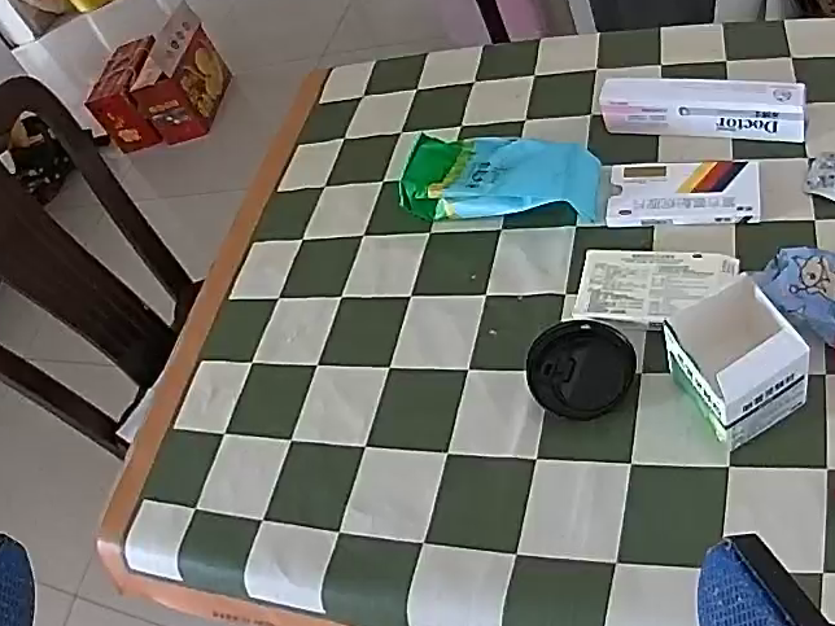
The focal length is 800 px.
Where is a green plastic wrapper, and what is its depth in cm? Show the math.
Position in the image: (454, 176)
Opposite edges: (401, 177), (602, 183)
Span in the image = √((602 - 401)² + (183 - 177)²) = 201 px
True span ≈ 19.9 cm
Depth = focal length · true span / span in the image = 800 · 19.9 / 201 = 79.2 cm
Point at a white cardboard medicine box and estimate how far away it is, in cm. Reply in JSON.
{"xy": [735, 358], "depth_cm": 50.7}
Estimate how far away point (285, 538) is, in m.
0.642
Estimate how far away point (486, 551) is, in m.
0.571
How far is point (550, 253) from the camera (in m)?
0.720
